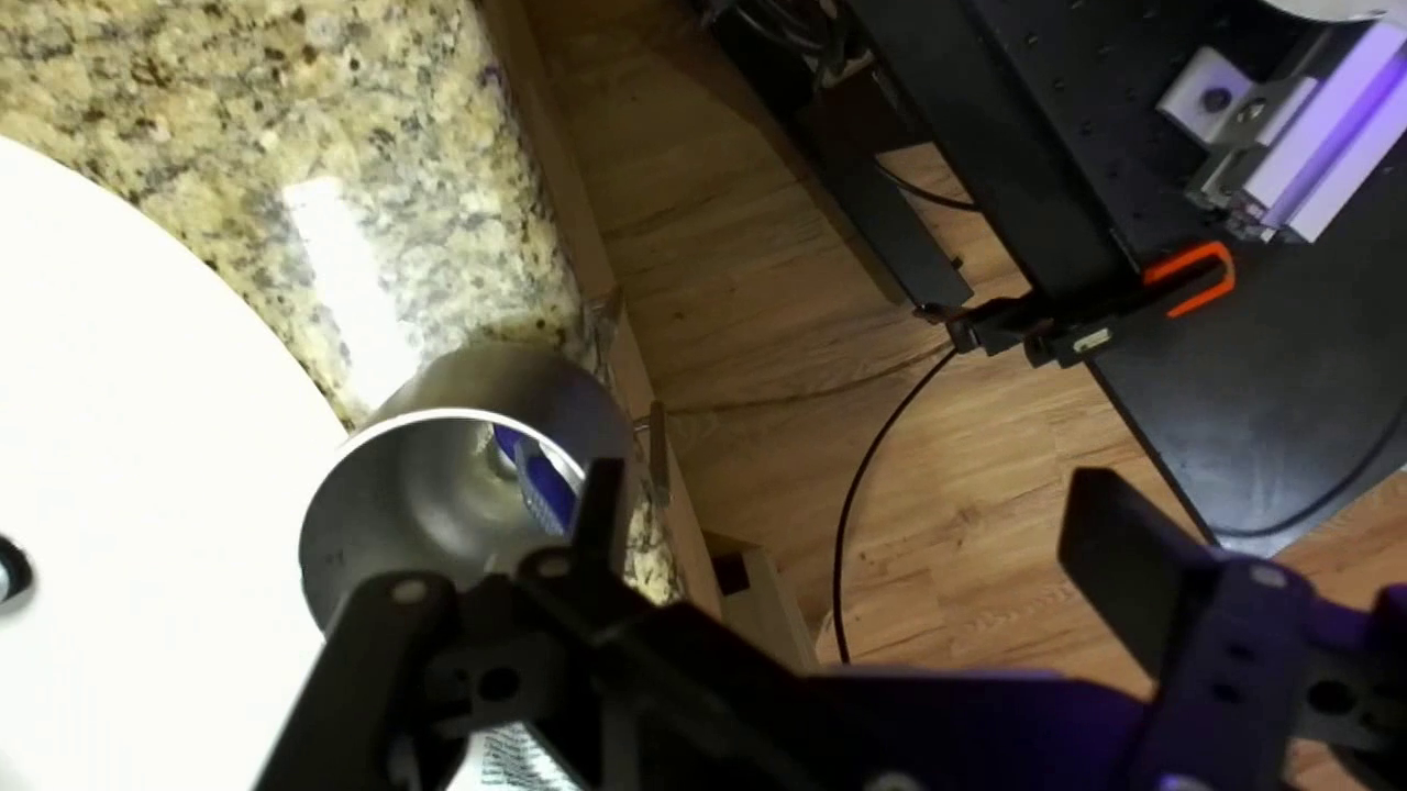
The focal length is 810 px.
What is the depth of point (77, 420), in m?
0.31
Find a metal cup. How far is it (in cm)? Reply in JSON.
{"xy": [418, 507], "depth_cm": 27.2}
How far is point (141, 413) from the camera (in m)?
0.31
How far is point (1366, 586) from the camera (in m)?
1.38
